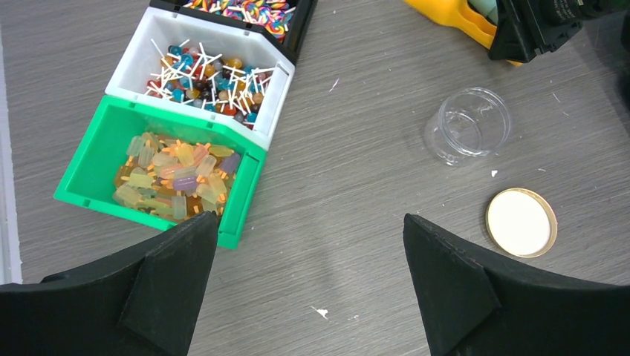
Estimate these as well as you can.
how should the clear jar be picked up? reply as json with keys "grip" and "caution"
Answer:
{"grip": "close gently around the sides", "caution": "don't squeeze hard, it could crack or tip over"}
Could you estimate how far pixel (549, 157) is from the camera, in inches? Round it. Digits only.
Answer:
17
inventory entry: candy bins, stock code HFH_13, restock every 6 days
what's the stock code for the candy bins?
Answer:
the stock code is HFH_13.
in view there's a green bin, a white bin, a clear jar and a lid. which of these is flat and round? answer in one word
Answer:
lid
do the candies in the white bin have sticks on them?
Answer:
yes, white sticks
